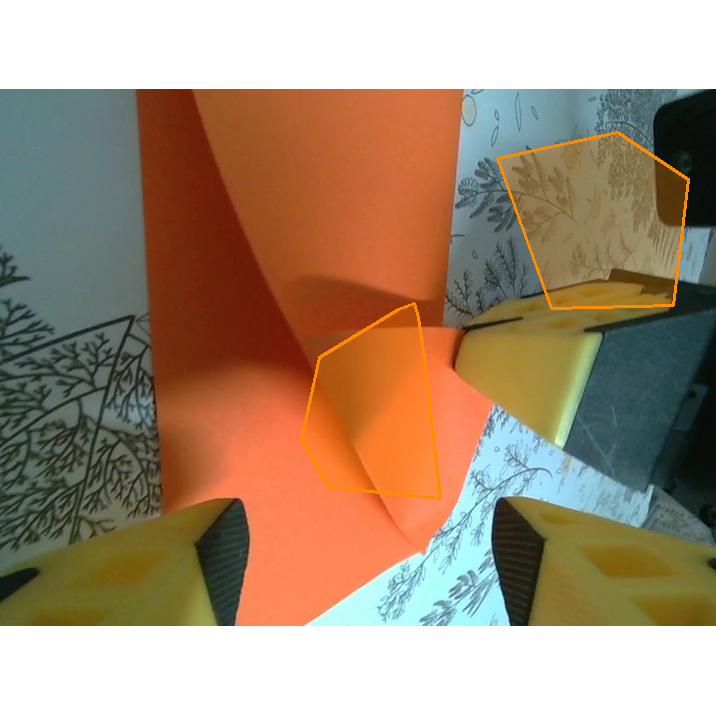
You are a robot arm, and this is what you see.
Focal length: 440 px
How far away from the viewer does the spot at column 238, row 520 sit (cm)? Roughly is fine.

approximately 9cm

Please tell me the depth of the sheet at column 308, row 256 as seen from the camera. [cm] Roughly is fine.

approximately 11cm

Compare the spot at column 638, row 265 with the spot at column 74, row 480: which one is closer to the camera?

the spot at column 74, row 480

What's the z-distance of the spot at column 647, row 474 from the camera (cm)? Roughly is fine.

approximately 13cm

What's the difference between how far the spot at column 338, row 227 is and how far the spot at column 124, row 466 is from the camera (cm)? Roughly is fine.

approximately 3cm

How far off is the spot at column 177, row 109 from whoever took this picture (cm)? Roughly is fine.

approximately 8cm

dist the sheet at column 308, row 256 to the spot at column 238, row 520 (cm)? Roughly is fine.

approximately 6cm

